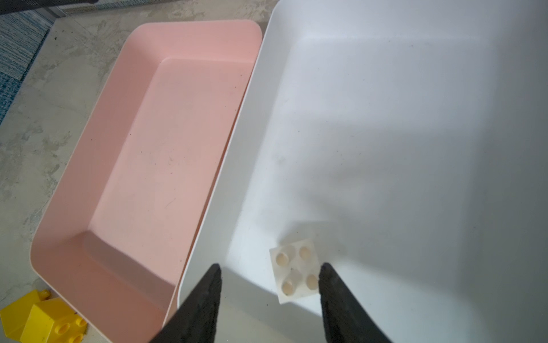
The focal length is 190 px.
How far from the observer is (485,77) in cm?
14.5

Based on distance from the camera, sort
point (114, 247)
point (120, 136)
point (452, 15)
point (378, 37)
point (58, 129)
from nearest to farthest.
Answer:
point (452, 15), point (378, 37), point (114, 247), point (120, 136), point (58, 129)

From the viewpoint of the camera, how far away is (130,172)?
0.232 m

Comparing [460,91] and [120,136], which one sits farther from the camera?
[120,136]

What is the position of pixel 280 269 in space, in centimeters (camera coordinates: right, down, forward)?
(0.7, 6.7, 13.8)

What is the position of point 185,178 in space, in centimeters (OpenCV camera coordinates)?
(-9.1, 0.9, 20.5)

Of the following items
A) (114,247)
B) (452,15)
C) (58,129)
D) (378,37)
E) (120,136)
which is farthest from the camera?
(58,129)

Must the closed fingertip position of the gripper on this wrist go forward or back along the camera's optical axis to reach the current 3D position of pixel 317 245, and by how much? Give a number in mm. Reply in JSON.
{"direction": "forward", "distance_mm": 57}

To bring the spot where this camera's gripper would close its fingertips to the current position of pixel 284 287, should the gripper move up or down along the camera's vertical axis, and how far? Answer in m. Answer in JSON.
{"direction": "down", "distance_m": 0.025}

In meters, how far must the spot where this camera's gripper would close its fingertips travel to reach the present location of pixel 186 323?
0.042

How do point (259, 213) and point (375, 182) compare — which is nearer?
point (375, 182)

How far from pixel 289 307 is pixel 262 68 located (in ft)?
0.601

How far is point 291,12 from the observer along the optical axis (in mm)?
179

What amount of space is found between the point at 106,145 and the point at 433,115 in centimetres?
33.6

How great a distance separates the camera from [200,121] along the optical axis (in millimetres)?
218

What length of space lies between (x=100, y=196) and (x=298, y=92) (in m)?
0.261

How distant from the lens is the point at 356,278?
0.139 meters

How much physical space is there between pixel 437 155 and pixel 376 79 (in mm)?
77

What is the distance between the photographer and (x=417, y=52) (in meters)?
0.165

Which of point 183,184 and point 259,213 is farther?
point 183,184

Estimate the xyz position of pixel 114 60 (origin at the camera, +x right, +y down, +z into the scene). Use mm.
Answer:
(-251, -163, 308)

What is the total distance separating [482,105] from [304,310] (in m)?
0.194

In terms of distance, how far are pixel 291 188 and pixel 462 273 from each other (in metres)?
0.123

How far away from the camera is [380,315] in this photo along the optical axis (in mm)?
130

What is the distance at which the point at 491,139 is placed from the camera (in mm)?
133

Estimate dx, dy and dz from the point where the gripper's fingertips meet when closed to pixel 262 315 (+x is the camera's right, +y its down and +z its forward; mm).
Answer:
(-6, 56, 55)

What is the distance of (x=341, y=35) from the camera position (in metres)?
0.188
